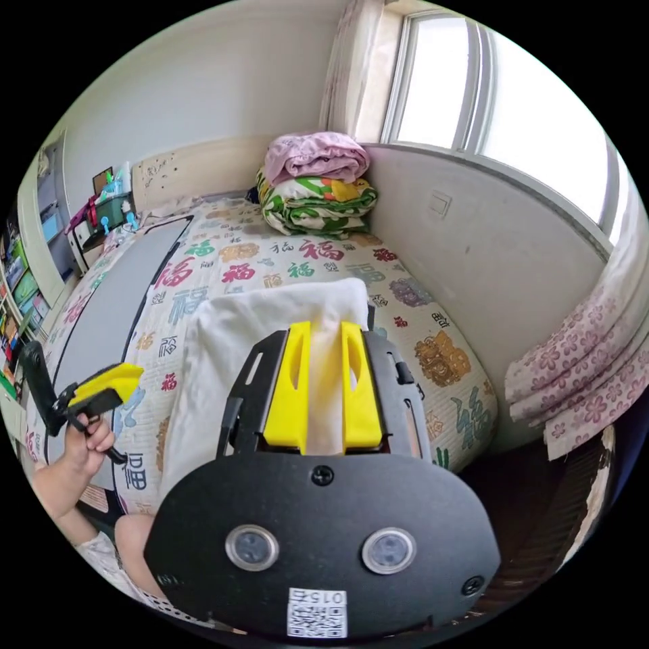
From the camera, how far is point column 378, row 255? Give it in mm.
1114 mm
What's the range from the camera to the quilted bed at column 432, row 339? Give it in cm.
71.6 cm
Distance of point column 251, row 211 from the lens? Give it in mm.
1520 mm
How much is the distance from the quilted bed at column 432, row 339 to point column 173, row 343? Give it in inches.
38.9 in
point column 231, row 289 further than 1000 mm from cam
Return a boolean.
false
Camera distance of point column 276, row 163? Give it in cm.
94.4 cm
